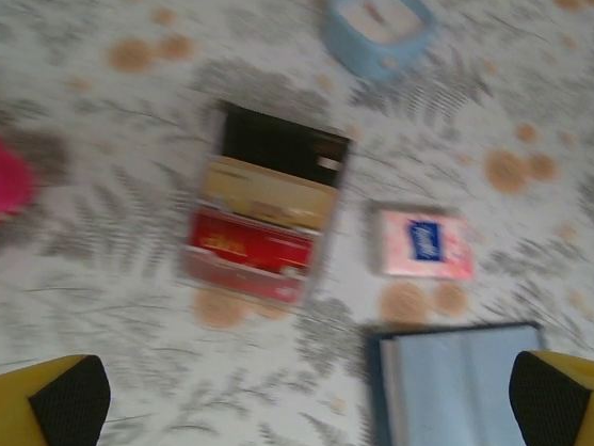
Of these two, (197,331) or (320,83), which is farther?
(320,83)

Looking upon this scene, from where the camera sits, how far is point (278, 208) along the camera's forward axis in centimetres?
30.0

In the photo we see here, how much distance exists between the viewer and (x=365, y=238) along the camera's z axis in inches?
13.88

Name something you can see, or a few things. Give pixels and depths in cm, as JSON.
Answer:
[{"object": "red-and-tan box", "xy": [265, 231], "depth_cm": 29.1}]

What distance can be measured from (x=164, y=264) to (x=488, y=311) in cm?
26.9

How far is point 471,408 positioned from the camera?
31.0 centimetres

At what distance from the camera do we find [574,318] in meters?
0.357

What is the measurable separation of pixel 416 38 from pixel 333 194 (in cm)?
18.2

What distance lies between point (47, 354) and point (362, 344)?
22.8 cm

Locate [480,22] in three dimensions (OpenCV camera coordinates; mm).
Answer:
(204, -223, 455)

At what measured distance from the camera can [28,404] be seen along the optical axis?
0.070 meters

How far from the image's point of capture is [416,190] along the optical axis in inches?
14.77

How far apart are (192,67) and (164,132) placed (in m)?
0.073

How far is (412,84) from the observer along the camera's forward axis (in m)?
0.413

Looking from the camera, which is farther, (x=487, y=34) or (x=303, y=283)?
(x=487, y=34)

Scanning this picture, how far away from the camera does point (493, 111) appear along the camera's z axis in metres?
0.418

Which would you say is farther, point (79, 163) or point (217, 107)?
point (217, 107)

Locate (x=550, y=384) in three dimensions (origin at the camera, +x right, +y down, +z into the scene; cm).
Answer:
(4.9, 3.1, 7.9)
